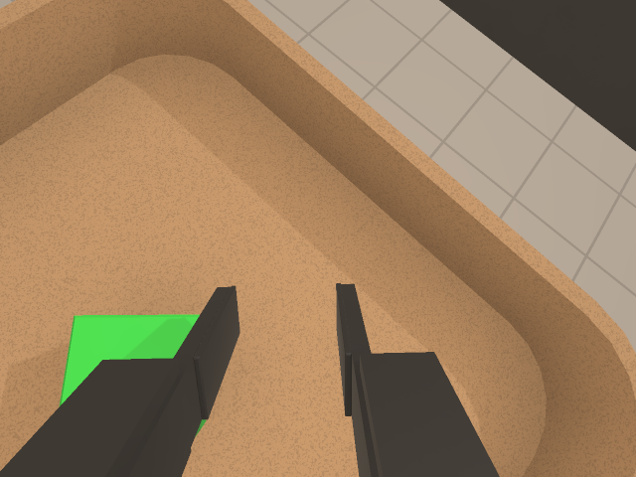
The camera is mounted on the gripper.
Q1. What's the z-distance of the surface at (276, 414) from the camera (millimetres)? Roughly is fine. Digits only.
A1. 152

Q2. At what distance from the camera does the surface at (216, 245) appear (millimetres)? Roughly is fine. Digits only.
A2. 167

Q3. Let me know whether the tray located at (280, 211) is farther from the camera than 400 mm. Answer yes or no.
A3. no

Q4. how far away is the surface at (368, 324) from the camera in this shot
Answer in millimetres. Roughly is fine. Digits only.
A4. 168

